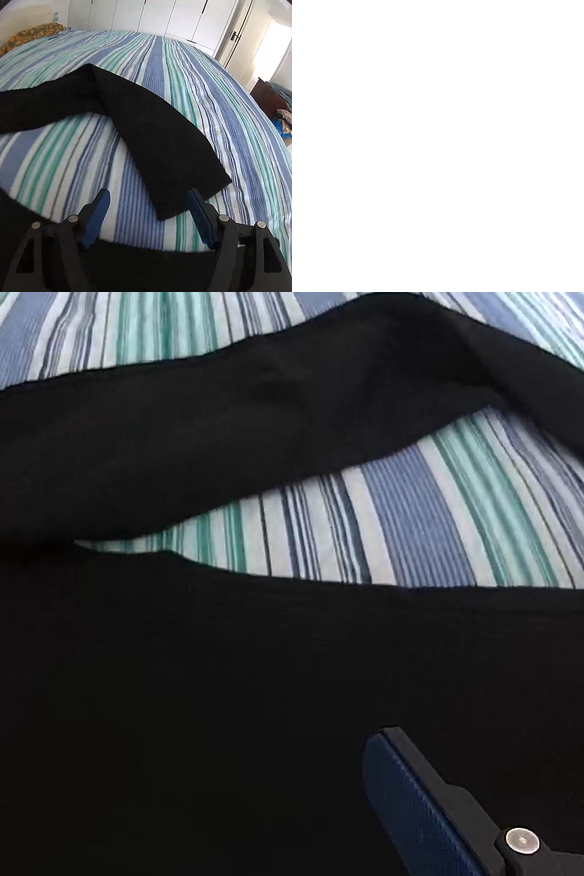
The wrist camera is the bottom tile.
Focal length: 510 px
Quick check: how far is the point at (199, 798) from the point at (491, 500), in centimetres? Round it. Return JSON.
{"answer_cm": 27}

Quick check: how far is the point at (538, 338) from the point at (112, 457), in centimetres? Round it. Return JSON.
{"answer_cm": 46}

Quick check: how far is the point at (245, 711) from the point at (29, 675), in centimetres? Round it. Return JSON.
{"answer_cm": 12}

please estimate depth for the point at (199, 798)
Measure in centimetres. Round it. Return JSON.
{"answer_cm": 22}

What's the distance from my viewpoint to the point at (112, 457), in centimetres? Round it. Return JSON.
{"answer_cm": 32}

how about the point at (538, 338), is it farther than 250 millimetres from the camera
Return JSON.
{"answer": true}

